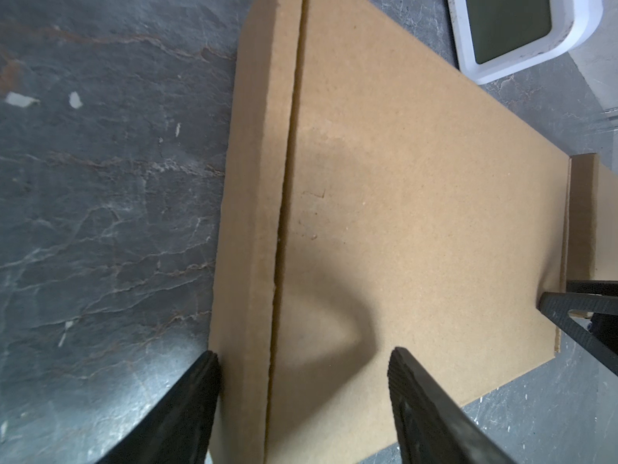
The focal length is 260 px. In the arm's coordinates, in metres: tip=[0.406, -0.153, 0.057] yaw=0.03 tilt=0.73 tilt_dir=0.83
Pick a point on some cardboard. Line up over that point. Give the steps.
Cardboard: at (392, 234)
Where the gripper would land: (303, 370)
Gap right in the image ≈ 0.036 m
Gap up in the image ≈ 0.046 m
Image right, in the arm's axes = (cos(yaw), sin(yaw)) = (cos(0.03), sin(0.03)) = (1.000, 0.030)
Image up, in the arm's axes = (-sin(yaw), cos(yaw)) = (-0.030, 1.000)
Move = gap right × image right + gap up × image up = 0.036 × (1.000, 0.030) + 0.046 × (-0.030, 1.000) = (0.035, 0.047) m
Target = tip + move = (0.406, -0.153) + (0.035, 0.047) = (0.441, -0.106) m
Distance to move = √(0.035² + 0.047²) = 0.059 m
Already lined up (within 0.02 m)? 0.059 ≥ 0.02, so no
